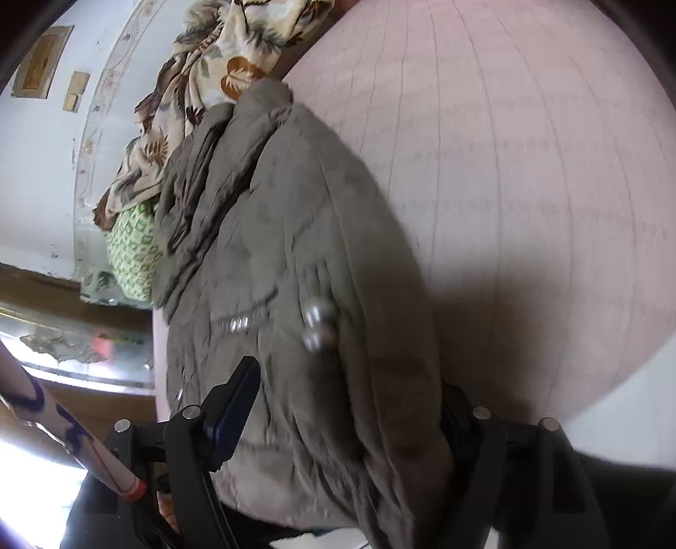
- What's the distance from my viewpoint to the green patterned cloth?
- approximately 0.666 m
- Looking at this photo, what's the depth of the spot at pixel (234, 428)?
- approximately 0.076 m
- Looking at this photo, what's the depth of the spot at pixel (353, 161)?
- approximately 0.165 m
